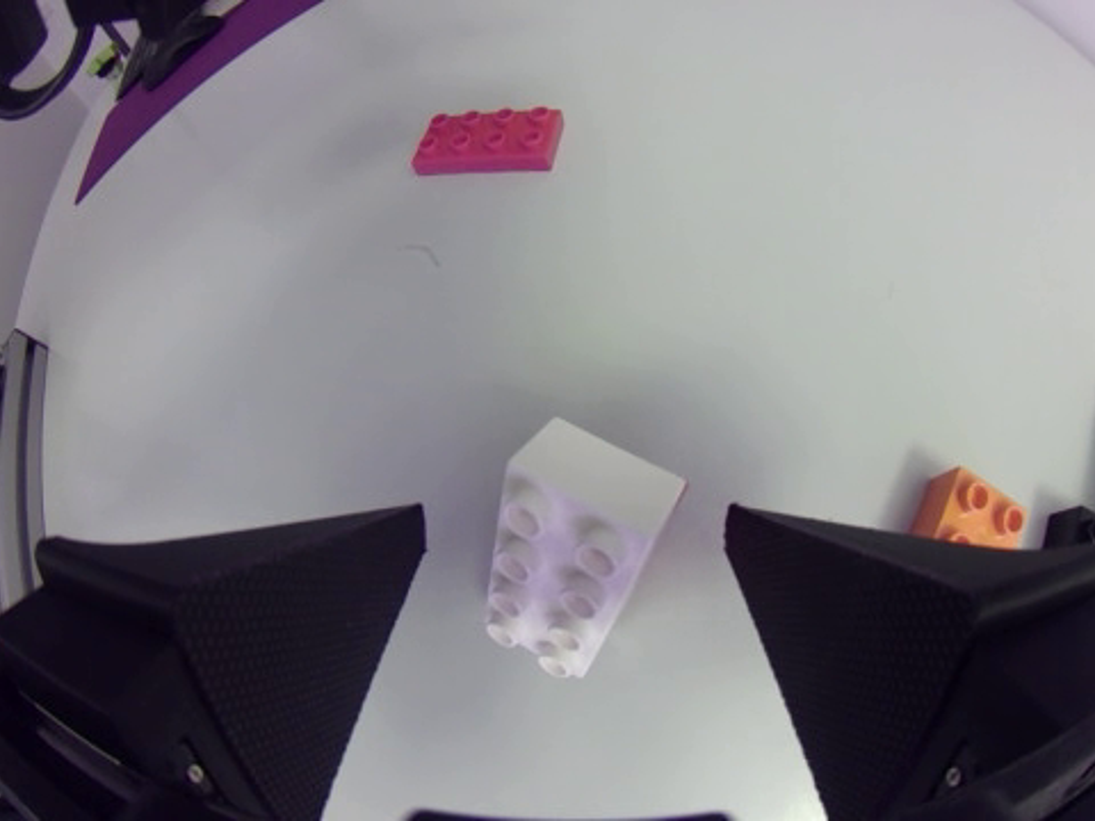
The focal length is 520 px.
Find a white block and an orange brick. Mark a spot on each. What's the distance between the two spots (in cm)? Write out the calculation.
White block: pixel (589, 500), depth: about 9.7 cm
Orange brick: pixel (970, 514), depth: about 11.4 cm
Difference in the image plane: about 10.9 cm
Depth difference = 11.4 - 9.7 = 1.7 cm
Distance = sqrt(difference in the image plane^2 + depth difference^2) = sqrt(10.9^2 + 1.7^2) = 11.0 cm
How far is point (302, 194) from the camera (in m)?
0.225
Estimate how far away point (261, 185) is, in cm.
23.7
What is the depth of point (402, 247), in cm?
19.9
